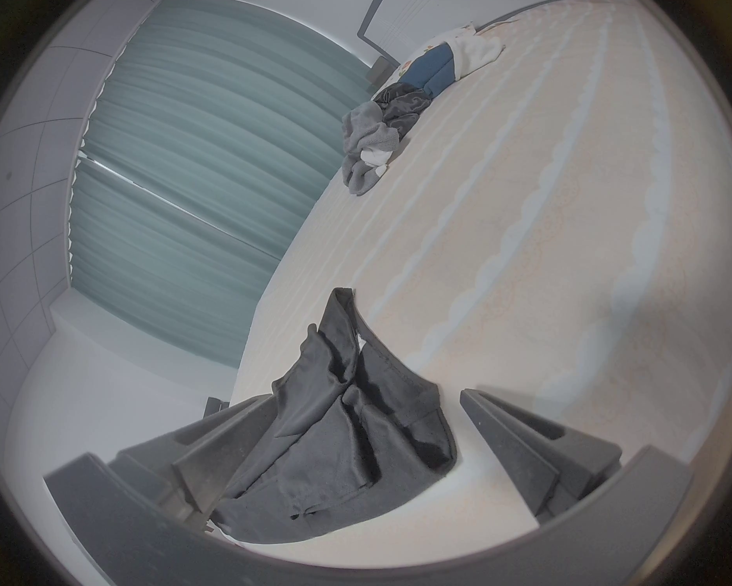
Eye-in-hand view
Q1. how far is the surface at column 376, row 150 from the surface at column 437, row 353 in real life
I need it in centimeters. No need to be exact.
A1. Approx. 41cm

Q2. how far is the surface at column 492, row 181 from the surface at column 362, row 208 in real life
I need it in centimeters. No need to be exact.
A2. Approx. 27cm

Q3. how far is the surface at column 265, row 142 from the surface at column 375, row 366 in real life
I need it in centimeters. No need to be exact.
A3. Approx. 168cm

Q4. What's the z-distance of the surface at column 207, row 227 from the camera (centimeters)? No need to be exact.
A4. Approx. 134cm

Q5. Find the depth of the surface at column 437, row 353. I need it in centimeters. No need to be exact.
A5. Approx. 13cm

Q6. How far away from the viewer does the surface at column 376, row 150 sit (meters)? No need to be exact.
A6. Approx. 0.37m

